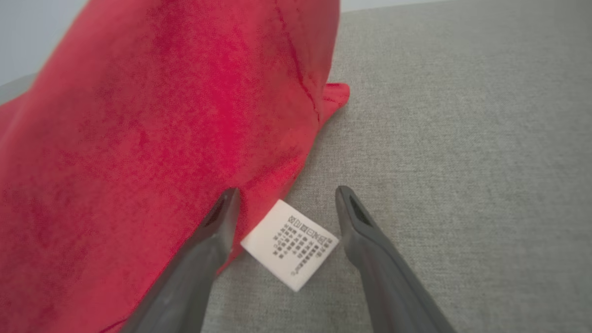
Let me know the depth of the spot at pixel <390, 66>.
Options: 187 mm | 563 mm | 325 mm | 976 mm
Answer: 187 mm
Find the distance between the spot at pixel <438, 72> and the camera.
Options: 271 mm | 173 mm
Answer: 173 mm
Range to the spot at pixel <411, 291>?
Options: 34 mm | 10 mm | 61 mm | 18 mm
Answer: 61 mm
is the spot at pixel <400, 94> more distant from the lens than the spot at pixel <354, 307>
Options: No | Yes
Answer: Yes
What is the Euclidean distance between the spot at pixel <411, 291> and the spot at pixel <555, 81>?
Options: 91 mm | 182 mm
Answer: 182 mm
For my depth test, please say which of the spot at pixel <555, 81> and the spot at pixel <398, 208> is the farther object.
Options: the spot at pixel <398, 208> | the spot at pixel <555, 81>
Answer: the spot at pixel <555, 81>
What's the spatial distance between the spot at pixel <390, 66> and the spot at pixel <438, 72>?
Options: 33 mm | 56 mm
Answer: 33 mm
